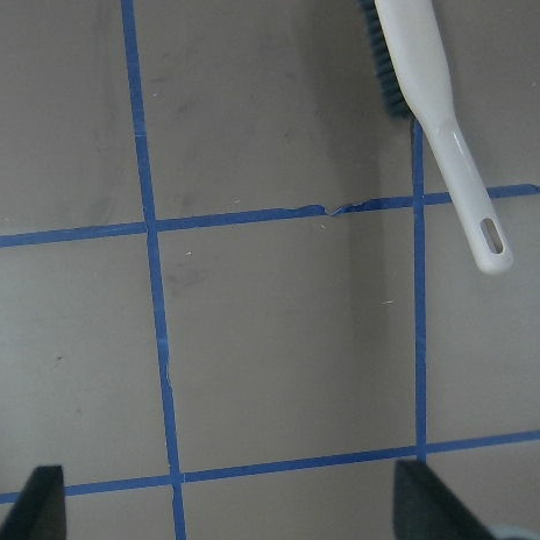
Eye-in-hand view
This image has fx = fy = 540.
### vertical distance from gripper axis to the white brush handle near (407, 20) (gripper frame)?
up by 9.0 inches

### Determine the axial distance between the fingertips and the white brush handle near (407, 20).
roughly 10.2 inches

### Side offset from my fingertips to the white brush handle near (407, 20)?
right by 6.0 inches

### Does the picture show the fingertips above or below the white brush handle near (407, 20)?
below

